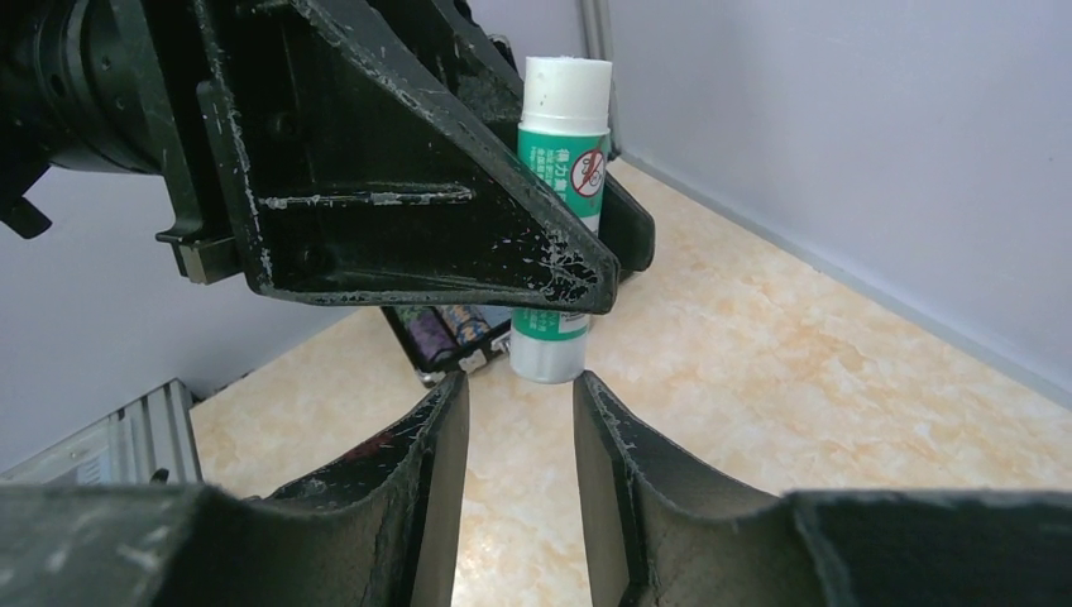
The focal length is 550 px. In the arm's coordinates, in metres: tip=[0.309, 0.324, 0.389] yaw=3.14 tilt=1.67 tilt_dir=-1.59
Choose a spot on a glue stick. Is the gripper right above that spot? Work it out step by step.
Glue stick: pixel (564, 133)
Where the gripper would land: (521, 382)
Error right in the image ≈ 0.021 m
Error up in the image ≈ 0.010 m
Image right, in the arm's axes = (cos(yaw), sin(yaw)) = (cos(3.14), sin(3.14)) = (-1.000, 0.002)
Image up, in the arm's axes = (-sin(yaw), cos(yaw)) = (-0.002, -1.000)
Move = error right × image right + error up × image up = 0.021 × (-1.000, 0.002) + 0.010 × (-0.002, -1.000) = (-0.021, -0.010) m
Goal = tip + move = (0.309, 0.324) + (-0.021, -0.010) = (0.288, 0.314) m
Distance to move = √((-0.021)² + (-0.010)²) = 0.023 m
Lined up (within 0.02 m)? 0.023 ≥ 0.02, so no
